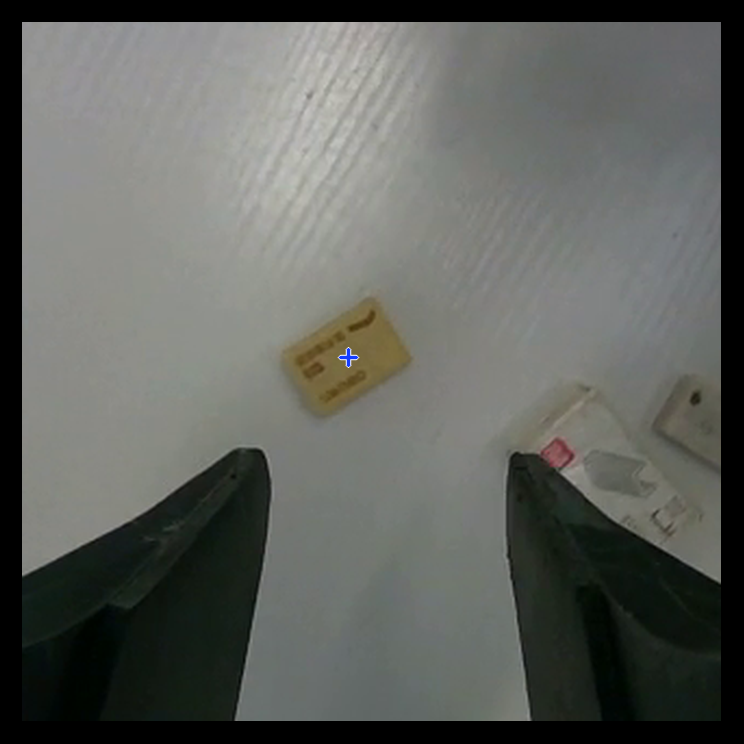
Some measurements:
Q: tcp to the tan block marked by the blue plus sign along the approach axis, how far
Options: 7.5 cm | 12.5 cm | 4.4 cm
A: 7.5 cm
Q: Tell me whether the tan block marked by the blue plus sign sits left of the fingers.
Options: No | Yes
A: Yes
